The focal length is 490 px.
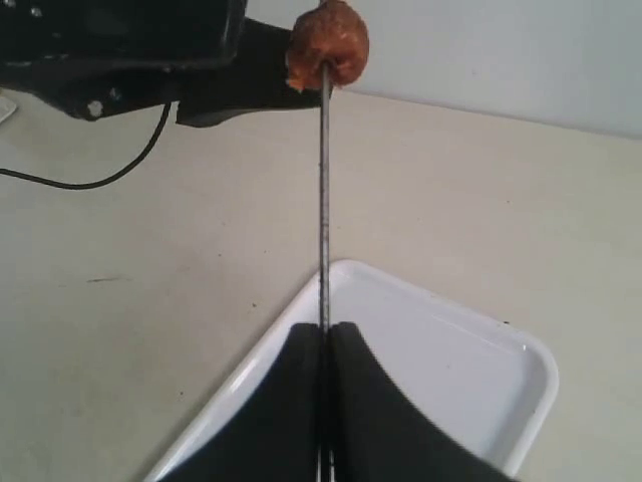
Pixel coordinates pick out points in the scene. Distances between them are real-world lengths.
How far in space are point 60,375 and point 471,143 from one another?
1.414 feet

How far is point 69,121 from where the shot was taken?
0.872m

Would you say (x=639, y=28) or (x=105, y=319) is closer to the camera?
(x=639, y=28)

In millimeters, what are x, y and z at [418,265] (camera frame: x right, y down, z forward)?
(77, 34, 384)

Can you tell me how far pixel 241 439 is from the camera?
0.231ft

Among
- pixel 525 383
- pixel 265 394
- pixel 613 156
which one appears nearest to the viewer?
pixel 265 394

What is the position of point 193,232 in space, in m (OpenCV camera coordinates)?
(-0.134, 0.012, 0.525)

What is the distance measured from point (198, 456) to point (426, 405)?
0.874 ft

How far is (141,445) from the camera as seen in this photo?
0.370 metres

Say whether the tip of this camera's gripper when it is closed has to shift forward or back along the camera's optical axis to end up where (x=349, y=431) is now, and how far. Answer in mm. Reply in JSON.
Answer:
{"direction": "back", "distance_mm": 49}

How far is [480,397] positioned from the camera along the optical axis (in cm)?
29.8

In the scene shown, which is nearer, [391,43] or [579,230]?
[579,230]

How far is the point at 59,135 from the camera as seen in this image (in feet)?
2.780

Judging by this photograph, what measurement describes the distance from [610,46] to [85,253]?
54.7cm

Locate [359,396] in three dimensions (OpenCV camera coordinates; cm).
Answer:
(0.7, 2.9, 8.1)

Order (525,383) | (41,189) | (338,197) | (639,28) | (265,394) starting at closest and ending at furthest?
(265,394)
(525,383)
(639,28)
(338,197)
(41,189)

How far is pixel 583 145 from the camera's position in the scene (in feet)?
1.321

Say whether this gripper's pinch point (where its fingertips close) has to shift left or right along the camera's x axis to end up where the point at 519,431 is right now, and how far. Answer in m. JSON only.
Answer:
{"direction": "right", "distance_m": 0.109}

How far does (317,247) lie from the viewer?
0.439 m

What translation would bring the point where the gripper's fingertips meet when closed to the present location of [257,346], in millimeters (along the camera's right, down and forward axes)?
(-49, 62, 258)

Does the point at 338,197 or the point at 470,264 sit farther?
the point at 338,197

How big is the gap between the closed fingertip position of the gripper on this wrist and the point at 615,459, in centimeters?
21.9

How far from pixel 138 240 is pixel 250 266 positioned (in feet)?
0.556

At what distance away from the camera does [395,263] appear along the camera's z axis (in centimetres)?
39.3

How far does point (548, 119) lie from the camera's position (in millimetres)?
434

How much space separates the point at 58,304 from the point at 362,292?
0.343 meters

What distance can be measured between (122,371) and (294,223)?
0.648 ft
